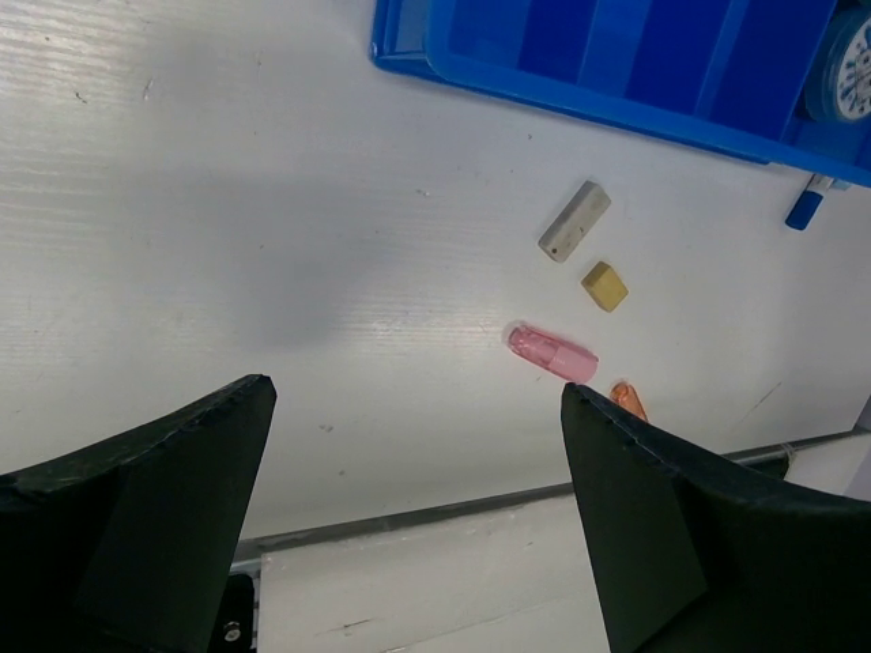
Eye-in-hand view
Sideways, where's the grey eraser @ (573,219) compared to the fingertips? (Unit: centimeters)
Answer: right 9.5 cm
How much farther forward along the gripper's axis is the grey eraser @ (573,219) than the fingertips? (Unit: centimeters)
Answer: 19.8 cm
